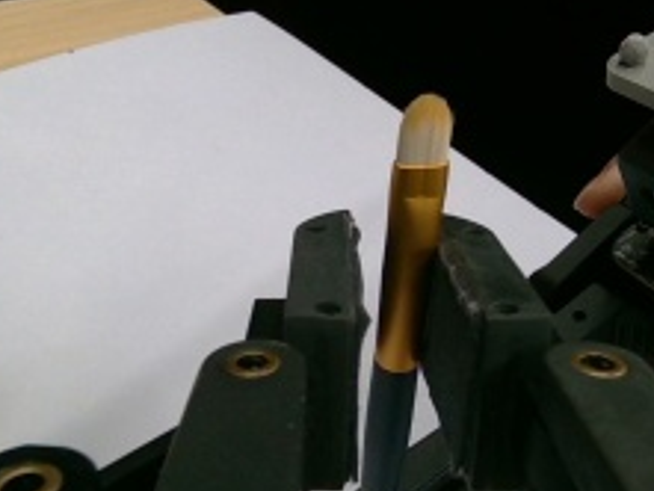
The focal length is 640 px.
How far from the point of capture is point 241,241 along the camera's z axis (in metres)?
0.364

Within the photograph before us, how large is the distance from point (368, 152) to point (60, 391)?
0.926 ft

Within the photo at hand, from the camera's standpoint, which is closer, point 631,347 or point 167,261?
point 631,347

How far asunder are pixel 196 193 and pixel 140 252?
0.060 m

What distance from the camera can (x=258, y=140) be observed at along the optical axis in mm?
435

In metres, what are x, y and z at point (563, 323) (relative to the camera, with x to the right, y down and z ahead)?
(0.060, 0.020, 0.161)

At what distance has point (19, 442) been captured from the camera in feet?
0.807

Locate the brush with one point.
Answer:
(400, 282)

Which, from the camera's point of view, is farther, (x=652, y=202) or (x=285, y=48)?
(x=285, y=48)

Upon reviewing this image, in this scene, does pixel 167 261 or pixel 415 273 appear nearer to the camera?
pixel 415 273

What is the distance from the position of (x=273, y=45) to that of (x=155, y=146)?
18.2 cm

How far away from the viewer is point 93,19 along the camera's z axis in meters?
0.506

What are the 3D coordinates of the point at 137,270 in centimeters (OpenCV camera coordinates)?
(-9.5, 1.3, 32.5)

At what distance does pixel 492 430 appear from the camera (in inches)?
3.04

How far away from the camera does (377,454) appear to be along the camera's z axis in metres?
0.116

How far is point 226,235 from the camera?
36.4 centimetres

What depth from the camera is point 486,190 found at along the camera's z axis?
0.495 m

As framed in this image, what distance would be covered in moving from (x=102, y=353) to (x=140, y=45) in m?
0.259
